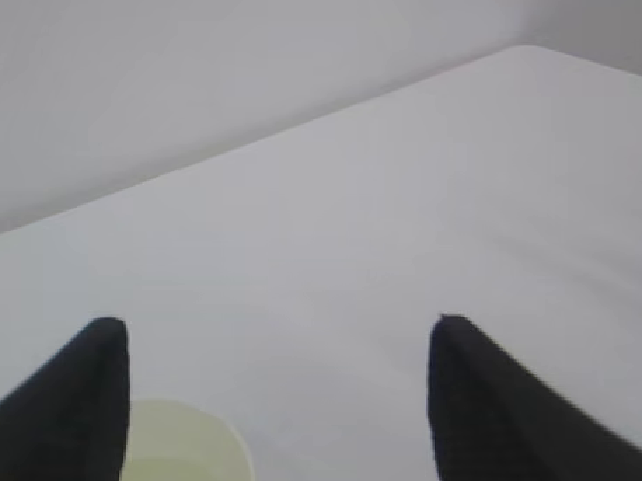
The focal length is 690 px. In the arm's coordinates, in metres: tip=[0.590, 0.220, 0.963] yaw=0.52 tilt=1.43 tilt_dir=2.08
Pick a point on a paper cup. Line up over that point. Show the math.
Paper cup: at (188, 478)
Where the gripper would land: below the image
Error right in the image: about -0.028 m
Error up in the image: about 0.099 m
Image right, in the arm's axes = (cos(yaw), sin(yaw)) = (cos(0.52), sin(0.52)) = (0.868, 0.497)
Image up, in the arm's axes = (-sin(yaw), cos(yaw)) = (-0.497, 0.868)
Move = error right * image right + error up * image up = -0.028 * (0.868, 0.497) + 0.099 * (-0.497, 0.868) = (-0.074, 0.072) m
New position = tip + move = (0.590, 0.220) + (-0.074, 0.072) = (0.516, 0.292) m
Length of the move = sqrt((-0.074)^2 + 0.072^2) = 0.103 m
Already lined up (within 0.02 m)? 0.103 >= 0.02, so no
